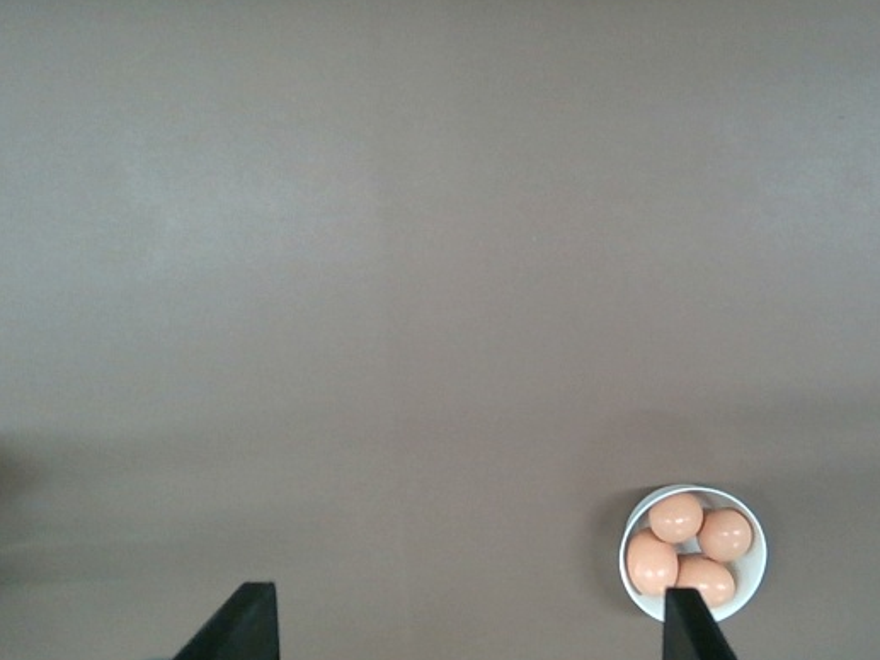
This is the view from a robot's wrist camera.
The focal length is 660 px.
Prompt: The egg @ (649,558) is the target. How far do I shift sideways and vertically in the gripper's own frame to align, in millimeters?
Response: Shift 117 mm right and 139 mm down.

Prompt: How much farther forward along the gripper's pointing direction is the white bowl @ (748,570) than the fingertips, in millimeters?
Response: Estimated 353 mm.

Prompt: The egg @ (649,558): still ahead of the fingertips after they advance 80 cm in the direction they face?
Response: No

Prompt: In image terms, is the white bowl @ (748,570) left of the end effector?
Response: No

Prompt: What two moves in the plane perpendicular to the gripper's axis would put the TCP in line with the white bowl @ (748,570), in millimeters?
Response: It's 200 mm right and 153 mm down.

